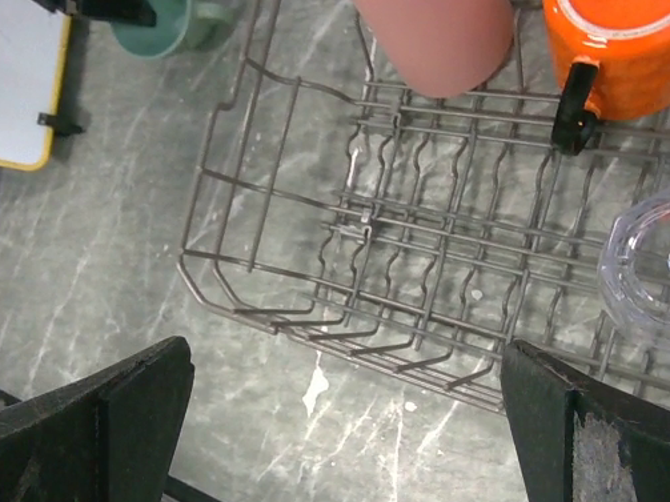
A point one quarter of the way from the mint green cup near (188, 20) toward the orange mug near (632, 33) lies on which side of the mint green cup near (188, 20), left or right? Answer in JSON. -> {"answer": "right"}
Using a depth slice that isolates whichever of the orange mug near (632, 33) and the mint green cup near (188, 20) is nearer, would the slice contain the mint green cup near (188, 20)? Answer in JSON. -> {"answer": "no"}
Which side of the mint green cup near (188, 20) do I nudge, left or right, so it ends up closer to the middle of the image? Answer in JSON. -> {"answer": "left"}
